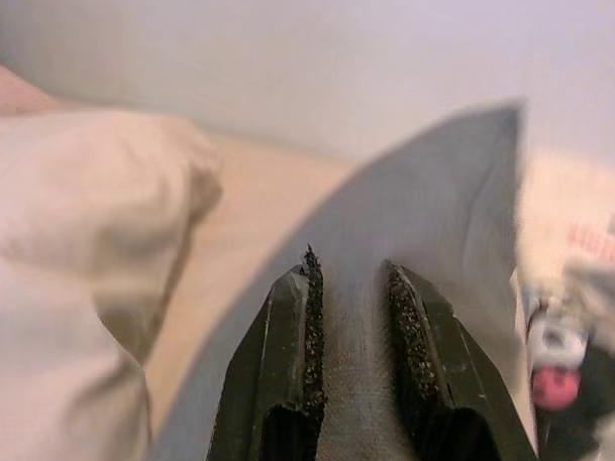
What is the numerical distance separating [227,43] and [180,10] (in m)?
0.115

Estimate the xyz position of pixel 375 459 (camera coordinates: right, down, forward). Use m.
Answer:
(0.013, 0.044, 0.079)

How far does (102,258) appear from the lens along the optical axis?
11.26 inches

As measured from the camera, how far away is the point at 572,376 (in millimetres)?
378

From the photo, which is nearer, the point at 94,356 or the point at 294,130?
the point at 94,356

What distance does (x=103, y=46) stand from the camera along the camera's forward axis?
900 mm

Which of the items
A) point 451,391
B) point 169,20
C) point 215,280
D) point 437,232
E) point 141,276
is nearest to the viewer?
point 451,391

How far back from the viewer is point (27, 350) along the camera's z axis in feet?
0.695

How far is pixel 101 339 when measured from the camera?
0.767 ft

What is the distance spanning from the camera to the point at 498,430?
6.6 centimetres

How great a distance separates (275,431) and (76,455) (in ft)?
0.564

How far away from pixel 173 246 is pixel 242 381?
347 millimetres

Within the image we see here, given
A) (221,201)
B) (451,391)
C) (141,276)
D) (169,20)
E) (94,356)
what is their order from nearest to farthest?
1. (451,391)
2. (94,356)
3. (141,276)
4. (221,201)
5. (169,20)

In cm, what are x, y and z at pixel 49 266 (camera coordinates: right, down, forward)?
(-15.5, 2.2, 24.5)

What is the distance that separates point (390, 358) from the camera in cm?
8.9

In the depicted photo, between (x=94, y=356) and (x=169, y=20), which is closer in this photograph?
(x=94, y=356)

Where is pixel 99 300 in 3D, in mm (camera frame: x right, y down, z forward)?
(-131, 44, 256)

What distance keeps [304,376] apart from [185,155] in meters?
0.425

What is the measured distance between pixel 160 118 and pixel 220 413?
0.502 metres

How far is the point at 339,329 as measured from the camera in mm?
99

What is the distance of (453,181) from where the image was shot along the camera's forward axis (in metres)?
0.177

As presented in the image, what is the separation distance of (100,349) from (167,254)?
16.4cm
